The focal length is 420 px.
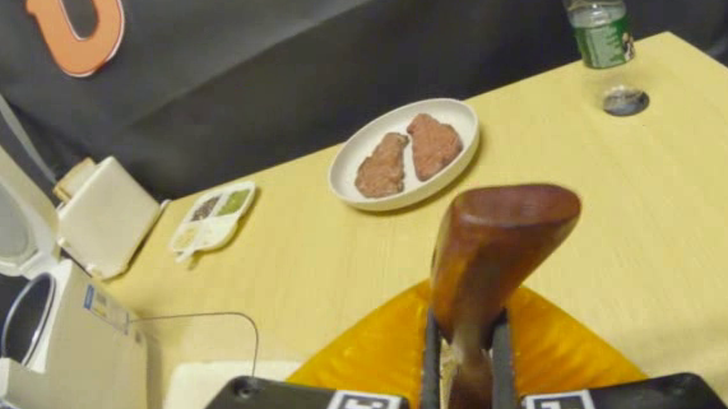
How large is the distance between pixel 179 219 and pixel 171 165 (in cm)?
18.4

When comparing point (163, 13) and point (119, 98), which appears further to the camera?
point (119, 98)

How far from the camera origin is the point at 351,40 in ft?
1.979

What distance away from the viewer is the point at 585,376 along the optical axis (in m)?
0.085

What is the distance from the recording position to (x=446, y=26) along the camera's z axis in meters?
0.563

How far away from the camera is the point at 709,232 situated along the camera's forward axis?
8.25 inches

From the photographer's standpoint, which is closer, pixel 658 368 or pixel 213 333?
pixel 658 368

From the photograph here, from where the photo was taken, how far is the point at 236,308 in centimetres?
43.4

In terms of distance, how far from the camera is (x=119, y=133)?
2.579ft

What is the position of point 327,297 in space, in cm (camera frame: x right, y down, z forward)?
(-3.8, 10.0, 37.9)

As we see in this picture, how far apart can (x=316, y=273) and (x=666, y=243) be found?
12.44 inches

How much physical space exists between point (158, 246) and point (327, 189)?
0.366m

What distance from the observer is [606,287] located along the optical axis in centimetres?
23.6

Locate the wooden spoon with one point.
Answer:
[491, 247]

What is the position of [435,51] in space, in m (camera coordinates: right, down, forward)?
(0.107, -0.270, 0.594)

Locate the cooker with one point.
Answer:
(70, 351)

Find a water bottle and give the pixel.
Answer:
[593, 0]

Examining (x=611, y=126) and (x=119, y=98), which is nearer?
(x=611, y=126)

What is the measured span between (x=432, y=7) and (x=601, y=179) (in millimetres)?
412

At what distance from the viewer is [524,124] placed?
1.387 ft
